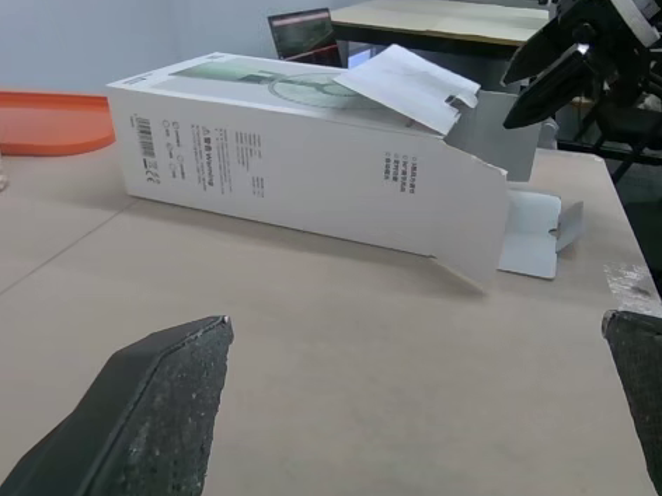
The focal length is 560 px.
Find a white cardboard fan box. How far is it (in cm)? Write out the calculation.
Location: (306, 147)
Edge pixels: (313, 231), (356, 69)
Size in pixels = √((356 - 313)² + (231 - 69)²) = 168 px
Actual size ≈ 11.1 cm
Distance = focal length × actual size / size in pixels = 560 × 11.1 / 168 = 37.0 cm
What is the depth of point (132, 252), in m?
0.356
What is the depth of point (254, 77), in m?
0.416
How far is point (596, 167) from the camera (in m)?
0.599
